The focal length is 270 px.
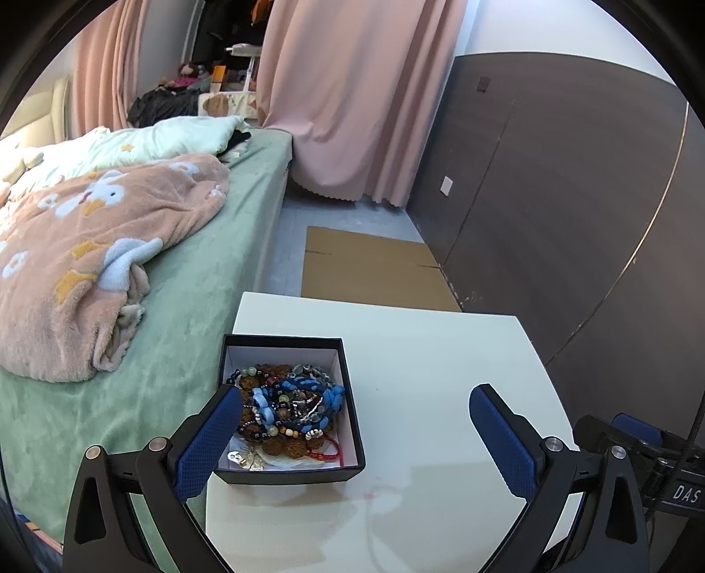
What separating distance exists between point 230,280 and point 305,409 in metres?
0.226

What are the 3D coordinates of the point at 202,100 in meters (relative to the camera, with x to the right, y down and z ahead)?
(-0.888, -1.202, 1.048)

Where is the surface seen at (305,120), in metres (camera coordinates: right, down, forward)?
(-0.267, -0.999, 1.195)

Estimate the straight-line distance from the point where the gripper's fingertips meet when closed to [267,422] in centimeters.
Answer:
9.1

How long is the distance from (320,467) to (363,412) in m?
0.071

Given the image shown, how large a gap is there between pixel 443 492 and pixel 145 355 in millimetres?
326

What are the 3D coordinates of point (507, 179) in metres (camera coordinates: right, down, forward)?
(0.570, -0.474, 0.814)

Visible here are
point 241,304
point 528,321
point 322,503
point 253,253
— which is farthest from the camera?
point 528,321

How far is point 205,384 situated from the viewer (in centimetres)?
23.0

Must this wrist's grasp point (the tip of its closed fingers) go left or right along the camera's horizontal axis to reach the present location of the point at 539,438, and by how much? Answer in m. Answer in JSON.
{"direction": "right", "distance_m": 0.059}

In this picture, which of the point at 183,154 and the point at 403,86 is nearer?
the point at 183,154

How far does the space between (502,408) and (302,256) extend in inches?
43.56

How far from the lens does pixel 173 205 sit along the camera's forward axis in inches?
15.24

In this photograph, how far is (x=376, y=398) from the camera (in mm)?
261

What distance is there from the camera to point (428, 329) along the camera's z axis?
0.347 metres

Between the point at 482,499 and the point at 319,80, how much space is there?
1640 mm

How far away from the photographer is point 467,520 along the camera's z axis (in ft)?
0.580

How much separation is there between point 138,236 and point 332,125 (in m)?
1.286

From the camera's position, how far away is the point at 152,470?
0.048 m

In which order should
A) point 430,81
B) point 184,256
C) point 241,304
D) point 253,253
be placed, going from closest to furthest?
point 241,304, point 184,256, point 253,253, point 430,81

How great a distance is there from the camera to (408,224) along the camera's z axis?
62.91 inches

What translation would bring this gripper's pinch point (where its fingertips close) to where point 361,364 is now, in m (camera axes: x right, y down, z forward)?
(0.008, 0.028, 0.156)

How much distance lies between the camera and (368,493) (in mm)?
189

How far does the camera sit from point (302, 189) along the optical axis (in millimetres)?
1561

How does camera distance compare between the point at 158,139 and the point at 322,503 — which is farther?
the point at 158,139

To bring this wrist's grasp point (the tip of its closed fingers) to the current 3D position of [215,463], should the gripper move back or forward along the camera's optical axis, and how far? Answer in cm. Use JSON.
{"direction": "back", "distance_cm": 5.7}

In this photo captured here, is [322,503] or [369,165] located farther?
[369,165]
